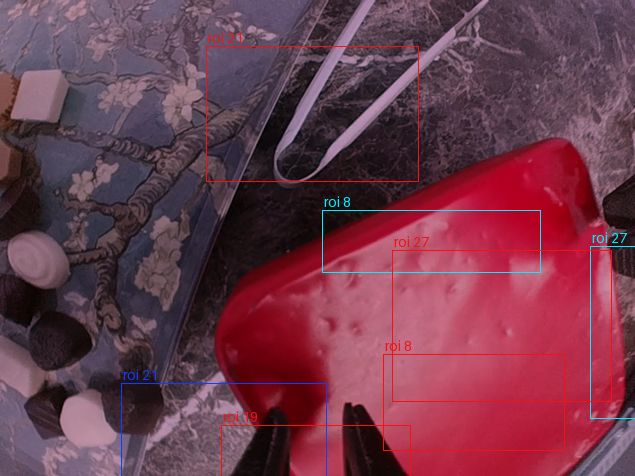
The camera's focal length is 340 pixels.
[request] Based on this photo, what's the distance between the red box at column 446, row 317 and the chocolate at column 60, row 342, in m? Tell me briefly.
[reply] About 0.171m, straight-line.
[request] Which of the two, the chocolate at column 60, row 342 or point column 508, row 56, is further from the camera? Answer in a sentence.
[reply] Point column 508, row 56 sits farther back.
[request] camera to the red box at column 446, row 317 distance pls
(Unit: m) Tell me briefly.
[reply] 0.112m, roughly.
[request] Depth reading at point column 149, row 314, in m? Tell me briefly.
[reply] Somewhere near 0.151m.
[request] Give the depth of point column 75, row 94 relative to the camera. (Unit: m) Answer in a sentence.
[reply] It's about 0.142m away.
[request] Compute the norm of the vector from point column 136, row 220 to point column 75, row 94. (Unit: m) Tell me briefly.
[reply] 0.081m or so.
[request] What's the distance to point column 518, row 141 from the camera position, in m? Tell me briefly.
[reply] Approximately 0.190m.
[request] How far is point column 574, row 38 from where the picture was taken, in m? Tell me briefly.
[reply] Around 0.206m.
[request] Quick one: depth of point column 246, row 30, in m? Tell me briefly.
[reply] Maybe 0.158m.
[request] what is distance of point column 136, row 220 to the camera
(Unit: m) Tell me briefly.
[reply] Roughly 0.150m from the viewpoint.
